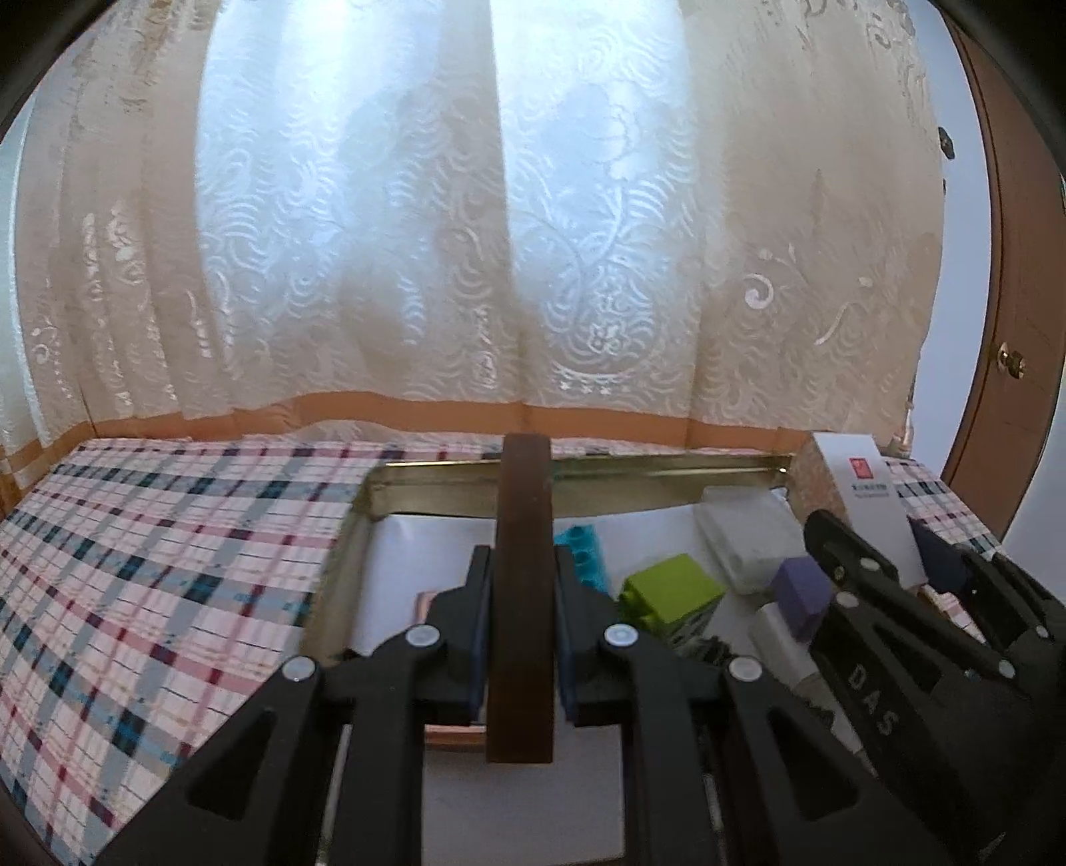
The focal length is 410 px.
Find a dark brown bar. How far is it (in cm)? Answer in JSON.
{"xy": [520, 726], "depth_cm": 8.2}
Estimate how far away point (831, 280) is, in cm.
25.7
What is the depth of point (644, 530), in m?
0.246
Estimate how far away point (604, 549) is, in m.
0.232
